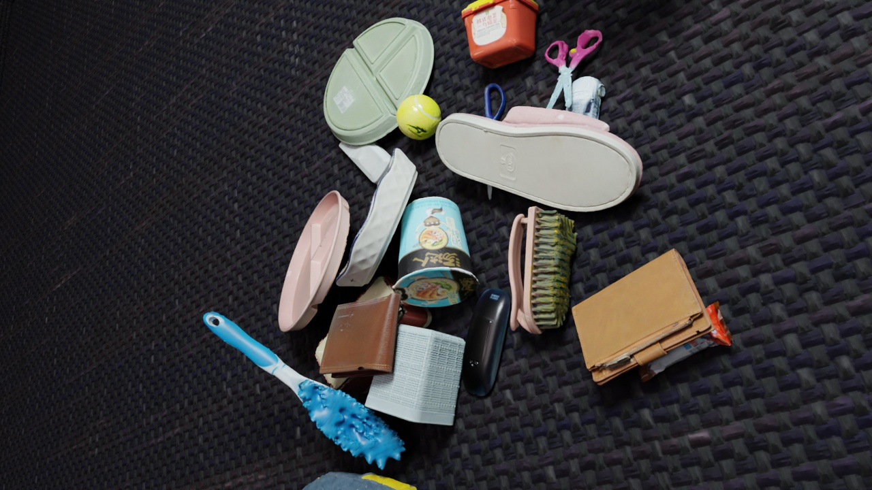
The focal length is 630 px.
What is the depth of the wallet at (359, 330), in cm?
80.6
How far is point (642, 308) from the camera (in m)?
0.635
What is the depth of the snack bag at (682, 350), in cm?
63.2
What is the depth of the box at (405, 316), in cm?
87.8
